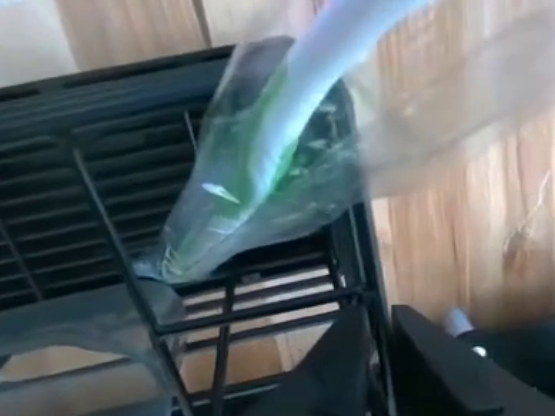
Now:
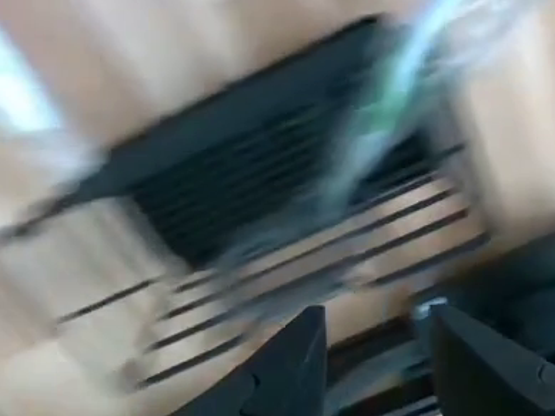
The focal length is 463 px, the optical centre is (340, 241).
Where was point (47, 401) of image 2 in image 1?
out of view
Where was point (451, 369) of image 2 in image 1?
on the gripper
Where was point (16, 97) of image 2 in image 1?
out of view
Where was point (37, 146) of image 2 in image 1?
out of view
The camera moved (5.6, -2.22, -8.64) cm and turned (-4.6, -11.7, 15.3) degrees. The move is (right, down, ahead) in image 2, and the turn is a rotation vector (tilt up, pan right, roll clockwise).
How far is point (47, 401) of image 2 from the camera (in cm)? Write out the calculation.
In image 1: out of view, so can't triangulate
Depth ~ 30.8 cm
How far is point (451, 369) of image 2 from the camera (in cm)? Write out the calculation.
In image 1: it moves with the camera, so can't triangulate
Depth ~ 8.8 cm
